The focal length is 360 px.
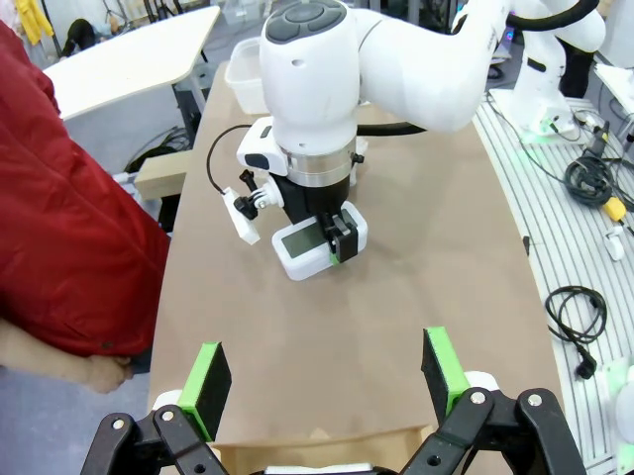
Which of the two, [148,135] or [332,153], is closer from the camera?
[332,153]

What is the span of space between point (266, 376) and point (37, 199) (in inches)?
17.81

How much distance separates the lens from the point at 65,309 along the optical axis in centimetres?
51.6

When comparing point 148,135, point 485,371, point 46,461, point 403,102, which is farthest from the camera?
point 148,135

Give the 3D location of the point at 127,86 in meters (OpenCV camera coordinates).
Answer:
(-0.588, -0.479, 0.918)

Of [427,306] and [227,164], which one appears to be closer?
[427,306]

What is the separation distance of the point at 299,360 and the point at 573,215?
70.5cm

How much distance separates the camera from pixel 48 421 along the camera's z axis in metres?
1.253

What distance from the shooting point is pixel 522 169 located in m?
0.781

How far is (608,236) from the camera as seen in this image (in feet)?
2.068

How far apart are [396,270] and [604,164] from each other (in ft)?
2.375

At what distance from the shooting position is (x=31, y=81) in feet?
1.324

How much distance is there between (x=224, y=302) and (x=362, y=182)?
310 mm

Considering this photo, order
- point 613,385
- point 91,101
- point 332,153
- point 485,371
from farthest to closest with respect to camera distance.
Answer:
point 91,101 > point 613,385 > point 485,371 > point 332,153

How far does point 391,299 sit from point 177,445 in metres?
0.451

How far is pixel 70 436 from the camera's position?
4.001 ft

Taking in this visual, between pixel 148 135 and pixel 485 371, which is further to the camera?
pixel 148 135

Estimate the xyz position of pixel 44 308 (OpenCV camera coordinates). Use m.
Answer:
(-0.474, 0.112, 0.483)

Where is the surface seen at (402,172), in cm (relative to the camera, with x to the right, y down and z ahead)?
(14.9, -12.7, 62.9)

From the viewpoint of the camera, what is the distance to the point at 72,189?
1.665ft

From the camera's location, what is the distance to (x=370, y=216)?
585 millimetres

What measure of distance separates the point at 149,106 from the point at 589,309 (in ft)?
9.370

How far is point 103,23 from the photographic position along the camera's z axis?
3.163 meters
